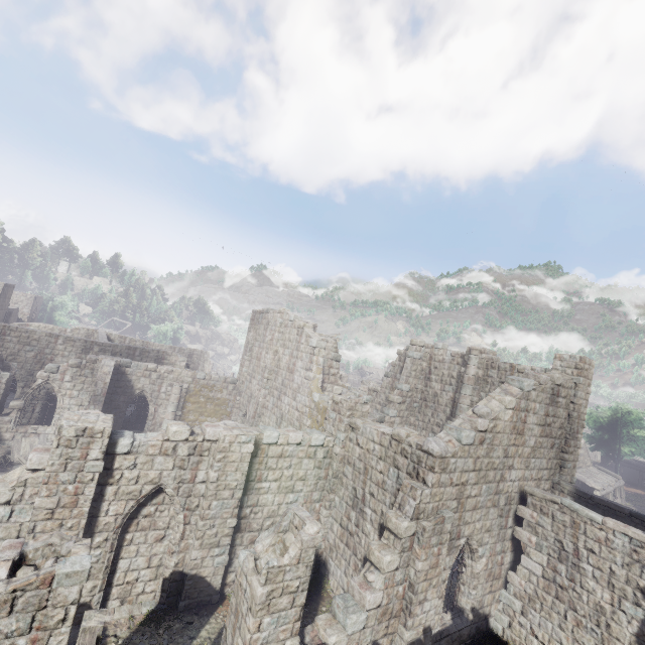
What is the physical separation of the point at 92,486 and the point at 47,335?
1907 cm

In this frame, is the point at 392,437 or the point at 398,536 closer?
the point at 398,536

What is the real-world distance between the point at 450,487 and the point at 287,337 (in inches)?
534

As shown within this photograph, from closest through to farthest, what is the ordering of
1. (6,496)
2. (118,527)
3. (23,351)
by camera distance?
(6,496) < (118,527) < (23,351)

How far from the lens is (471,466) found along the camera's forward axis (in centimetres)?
1155

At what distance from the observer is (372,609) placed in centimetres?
920

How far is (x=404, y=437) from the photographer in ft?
38.3

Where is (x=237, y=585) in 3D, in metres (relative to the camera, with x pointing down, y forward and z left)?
(6.42, 7.88, 2.08)

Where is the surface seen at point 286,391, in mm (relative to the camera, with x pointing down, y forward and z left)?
(4308, 20125, 2233)

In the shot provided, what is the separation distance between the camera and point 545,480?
1466cm

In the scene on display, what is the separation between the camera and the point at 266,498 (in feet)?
42.0

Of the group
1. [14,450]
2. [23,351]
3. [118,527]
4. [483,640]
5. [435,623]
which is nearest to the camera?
[118,527]

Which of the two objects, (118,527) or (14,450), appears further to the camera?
(14,450)

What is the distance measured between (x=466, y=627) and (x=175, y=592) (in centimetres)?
1053

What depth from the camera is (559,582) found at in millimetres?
11523

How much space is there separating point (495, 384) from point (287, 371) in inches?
491

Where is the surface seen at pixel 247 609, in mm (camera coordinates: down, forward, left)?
(6449, 7254, 1689)

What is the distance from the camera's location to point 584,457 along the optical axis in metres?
35.2

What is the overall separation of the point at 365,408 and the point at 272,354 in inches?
372

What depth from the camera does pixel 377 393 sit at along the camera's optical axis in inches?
1052

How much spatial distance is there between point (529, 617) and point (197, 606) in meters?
12.1

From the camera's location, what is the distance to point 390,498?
11.6m

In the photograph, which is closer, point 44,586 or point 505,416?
point 44,586
